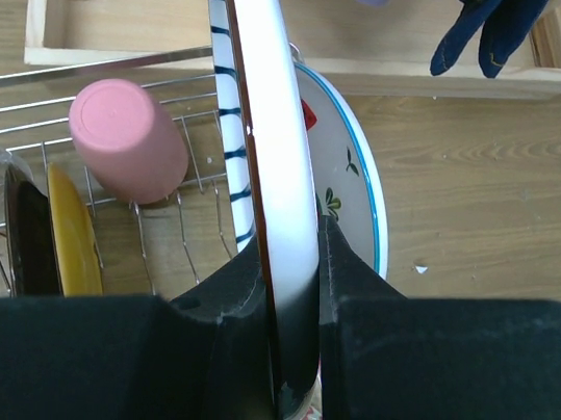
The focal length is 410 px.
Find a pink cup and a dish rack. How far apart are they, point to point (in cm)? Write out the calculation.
Pink cup: pixel (127, 139), depth: about 26.1 cm
Dish rack: pixel (157, 248), depth: about 37.4 cm
Offset across the image: about 9.5 cm
Depth offset = 37.4 - 26.1 = 11.3 cm
Total distance = sqrt(offset across the image^2 + depth offset^2) = sqrt(9.5^2 + 11.3^2) = 14.8 cm
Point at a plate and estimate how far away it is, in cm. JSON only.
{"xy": [32, 264], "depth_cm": 21.8}
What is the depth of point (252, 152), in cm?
9.1
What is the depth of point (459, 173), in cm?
46.4
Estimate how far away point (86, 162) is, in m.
0.27
